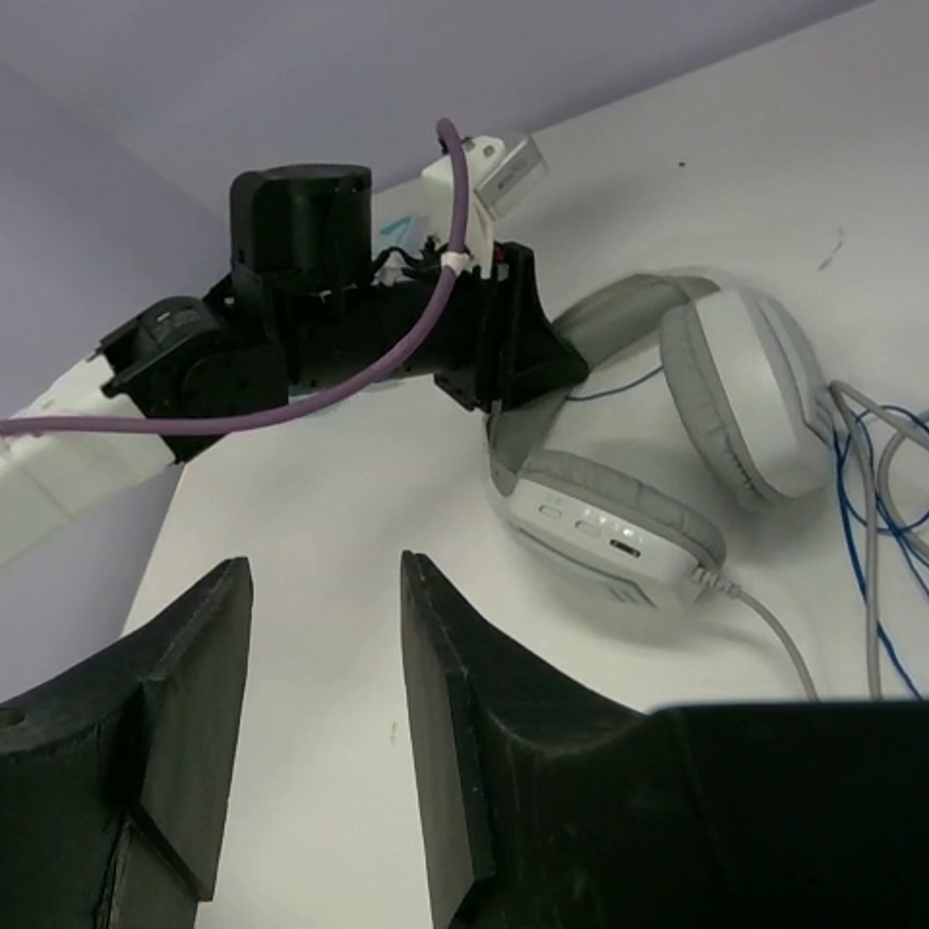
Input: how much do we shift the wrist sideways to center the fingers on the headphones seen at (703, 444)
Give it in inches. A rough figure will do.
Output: 7 right
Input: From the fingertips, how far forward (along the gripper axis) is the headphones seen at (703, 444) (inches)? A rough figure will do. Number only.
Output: 6
